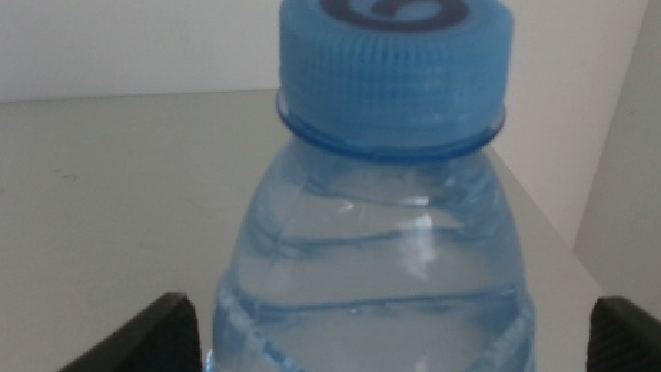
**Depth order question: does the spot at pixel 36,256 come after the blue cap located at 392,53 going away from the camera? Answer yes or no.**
no

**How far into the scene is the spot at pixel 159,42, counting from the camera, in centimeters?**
around 41.0 cm

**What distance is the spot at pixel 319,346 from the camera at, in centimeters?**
around 25.3 cm

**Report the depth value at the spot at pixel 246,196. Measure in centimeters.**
around 32.8 cm

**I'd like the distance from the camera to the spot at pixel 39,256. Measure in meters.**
around 0.283 m

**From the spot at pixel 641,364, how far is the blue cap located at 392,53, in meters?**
around 0.318 m

